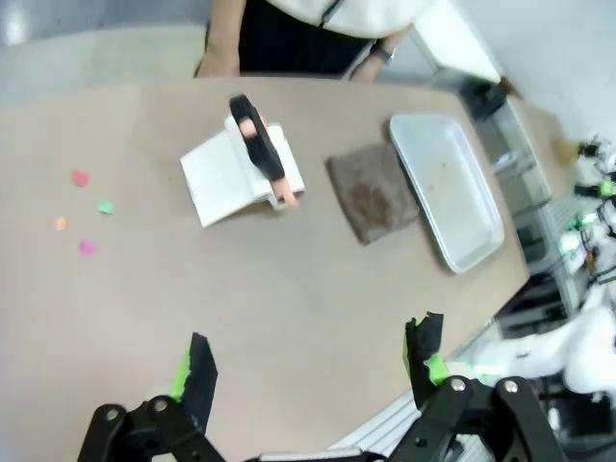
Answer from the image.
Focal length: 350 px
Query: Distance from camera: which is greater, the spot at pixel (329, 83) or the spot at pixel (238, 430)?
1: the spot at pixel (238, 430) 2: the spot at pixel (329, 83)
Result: 2: the spot at pixel (329, 83)
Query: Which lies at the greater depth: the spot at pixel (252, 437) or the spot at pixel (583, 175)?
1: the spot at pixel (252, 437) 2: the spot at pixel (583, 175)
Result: 2: the spot at pixel (583, 175)
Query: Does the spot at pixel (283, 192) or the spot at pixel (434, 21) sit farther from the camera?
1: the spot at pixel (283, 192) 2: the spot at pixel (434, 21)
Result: 2: the spot at pixel (434, 21)
